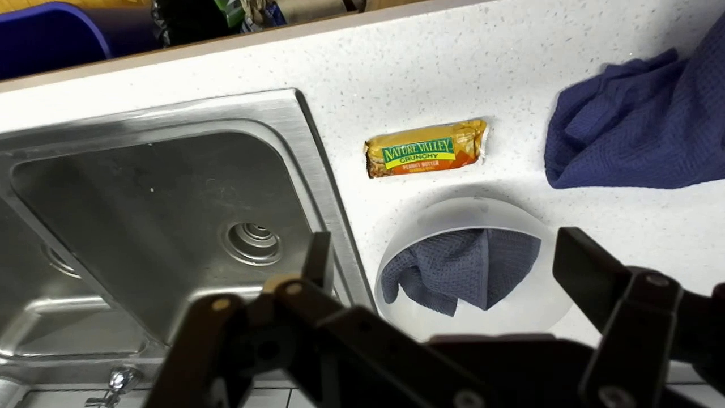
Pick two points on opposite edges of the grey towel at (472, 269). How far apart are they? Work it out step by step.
True span ≈ 16.9 cm
Endpoints: (382, 286), (536, 258)
Span in pixels = sqrt((536 - 382)^2 + (286 - 258)^2) = 157 px
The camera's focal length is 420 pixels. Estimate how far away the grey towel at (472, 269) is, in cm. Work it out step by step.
Depth = focal length * true span / span in pixels = 420 * 16.9 / 157 = 45.2 cm
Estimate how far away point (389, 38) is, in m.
0.35
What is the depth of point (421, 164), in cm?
40.7
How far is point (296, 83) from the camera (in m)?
0.39
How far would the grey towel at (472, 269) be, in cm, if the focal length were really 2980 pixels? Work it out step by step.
Depth = focal length * true span / span in pixels = 2980 * 16.9 / 157 = 320.8 cm
